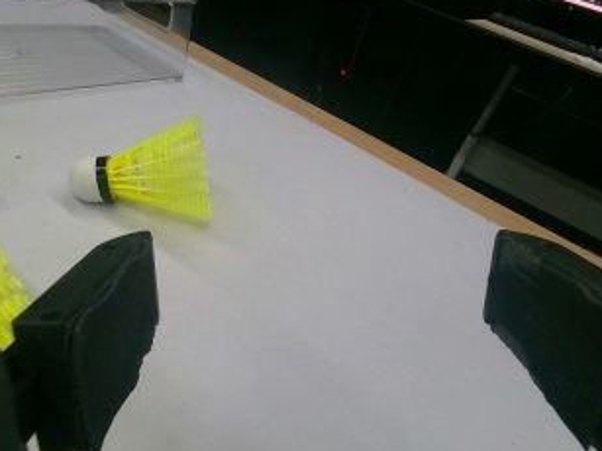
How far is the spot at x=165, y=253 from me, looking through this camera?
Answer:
9.2 in, roughly.
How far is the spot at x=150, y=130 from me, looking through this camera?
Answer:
13.2 in, roughly.
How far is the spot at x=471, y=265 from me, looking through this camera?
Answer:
12.5 in, roughly.
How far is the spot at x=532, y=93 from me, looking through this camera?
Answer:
56.9 in, roughly.
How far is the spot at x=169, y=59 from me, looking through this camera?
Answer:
16.1 in, roughly.
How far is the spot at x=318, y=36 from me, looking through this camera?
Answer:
60.1 in, roughly.
